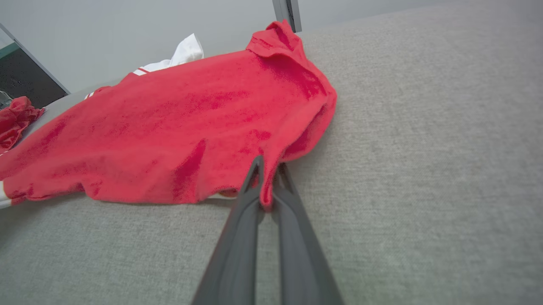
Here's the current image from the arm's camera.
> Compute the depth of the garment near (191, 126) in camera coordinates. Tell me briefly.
The garment near (191, 126) sits about 18.4 centimetres away.
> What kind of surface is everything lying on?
a plain grey surface
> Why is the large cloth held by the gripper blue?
The large cloth held by the gripper is red, not blue.
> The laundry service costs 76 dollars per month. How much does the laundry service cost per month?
The laundry service costs 76 dollars per month.
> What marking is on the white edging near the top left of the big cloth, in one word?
Stripes
